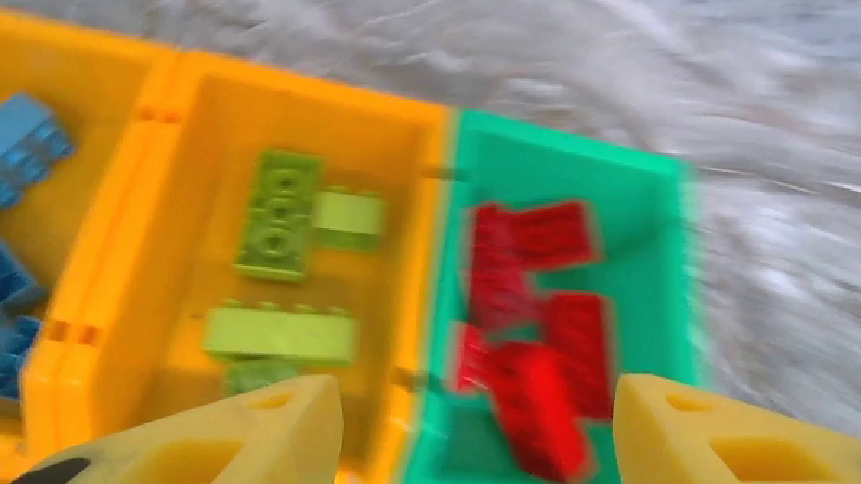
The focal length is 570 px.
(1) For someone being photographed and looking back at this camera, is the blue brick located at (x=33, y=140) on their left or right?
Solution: Right.
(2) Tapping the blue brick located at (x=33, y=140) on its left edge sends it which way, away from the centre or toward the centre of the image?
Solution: Toward the centre.
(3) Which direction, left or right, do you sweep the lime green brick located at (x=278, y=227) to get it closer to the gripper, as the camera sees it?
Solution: Right.
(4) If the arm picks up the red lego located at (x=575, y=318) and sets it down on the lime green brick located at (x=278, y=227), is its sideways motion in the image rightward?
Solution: No.
